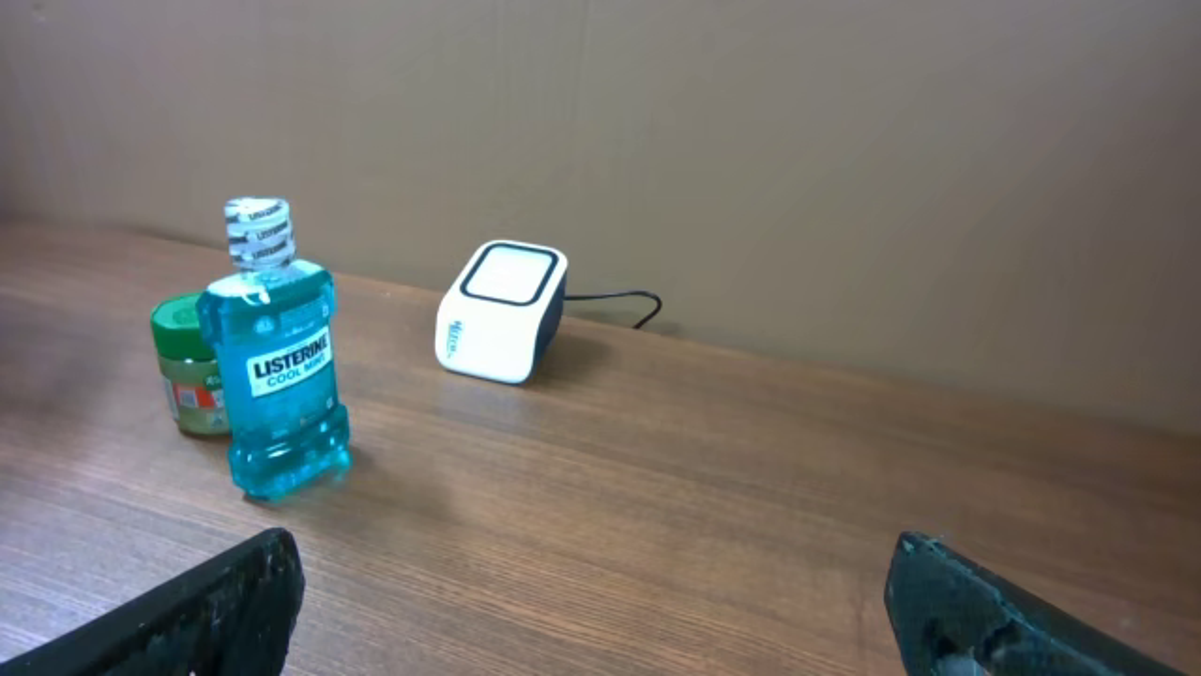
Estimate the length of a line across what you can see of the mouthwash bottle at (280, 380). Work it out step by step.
Physical span ≈ 17.2 cm
Endpoints: (247, 198), (299, 485)
Span in pixels = √((299 − 247)² + (485 − 198)²) = 292 px
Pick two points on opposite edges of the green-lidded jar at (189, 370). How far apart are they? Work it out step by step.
Physical span ≈ 9.3 cm
Endpoints: (172, 299), (205, 434)
Span in pixels = √((205 − 172)² + (434 − 299)²) = 139 px
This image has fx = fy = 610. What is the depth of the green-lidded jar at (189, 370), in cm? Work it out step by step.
Depth = focal length × physical span / span in pixels = 610 × 9.3 / 139 = 40.8 cm
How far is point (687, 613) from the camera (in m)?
0.32
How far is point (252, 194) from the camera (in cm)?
73.5
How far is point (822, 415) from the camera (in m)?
0.52
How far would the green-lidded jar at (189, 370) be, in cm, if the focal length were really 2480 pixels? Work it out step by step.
Depth = focal length × physical span / span in pixels = 2480 × 9.3 / 139 = 165.9 cm
